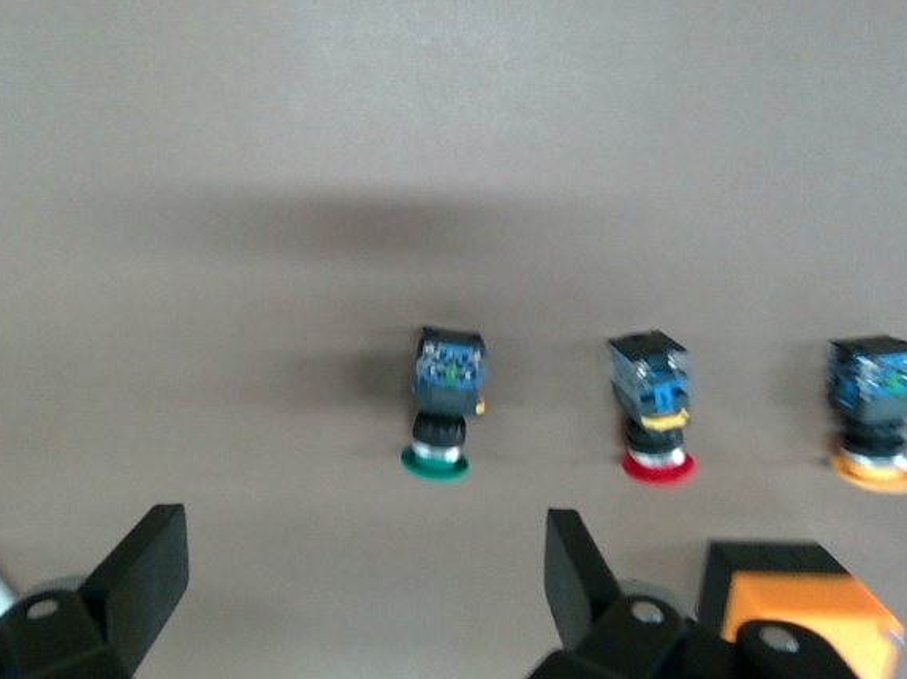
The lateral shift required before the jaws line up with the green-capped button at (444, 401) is 2.9 centimeters to the right.
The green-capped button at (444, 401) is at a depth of 32.0 centimeters.
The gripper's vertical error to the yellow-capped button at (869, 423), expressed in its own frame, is 2.5 centimeters down.
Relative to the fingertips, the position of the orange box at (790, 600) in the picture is lower.
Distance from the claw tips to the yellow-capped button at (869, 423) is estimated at 30.4 centimeters.
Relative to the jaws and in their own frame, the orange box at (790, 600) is 21.9 centimeters to the right, 12.3 centimeters down and 15.3 centimeters forward.
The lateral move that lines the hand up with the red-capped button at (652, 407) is 13.6 centimeters to the right.
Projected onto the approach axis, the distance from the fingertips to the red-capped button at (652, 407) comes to 14.8 centimeters.
